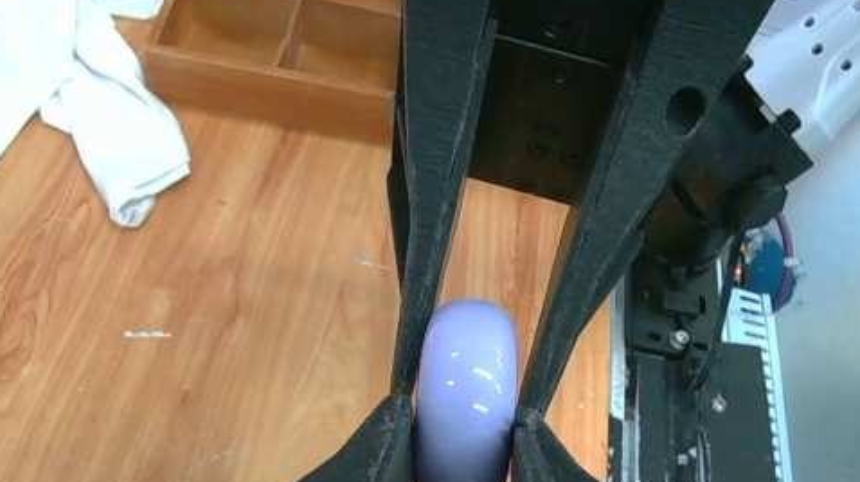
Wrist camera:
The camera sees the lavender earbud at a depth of 134 millimeters.
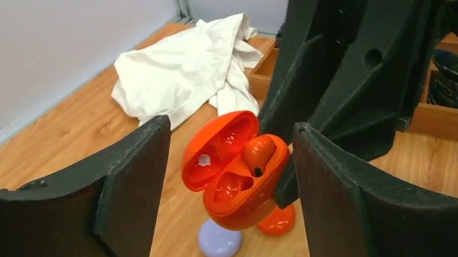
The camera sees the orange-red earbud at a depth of 153 millimeters.
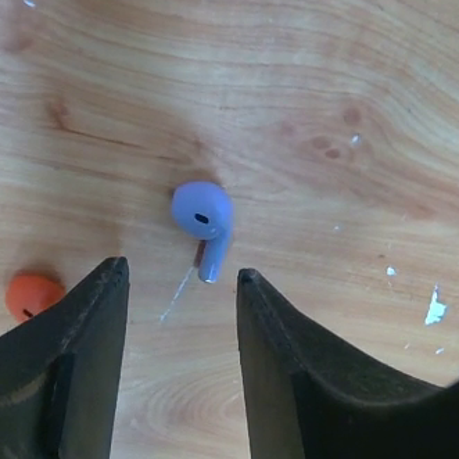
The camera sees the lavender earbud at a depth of 148 millimeters.
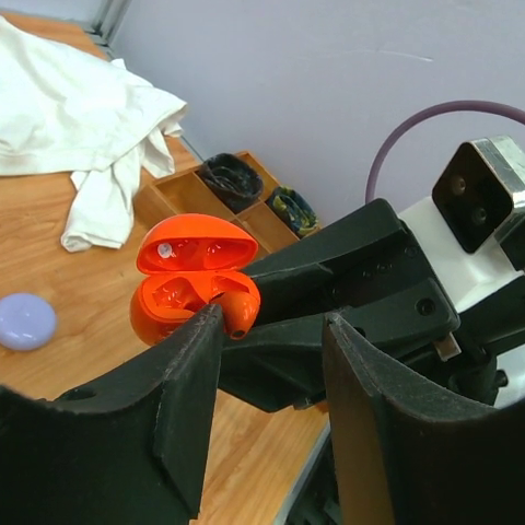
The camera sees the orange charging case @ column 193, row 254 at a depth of 157 millimeters.
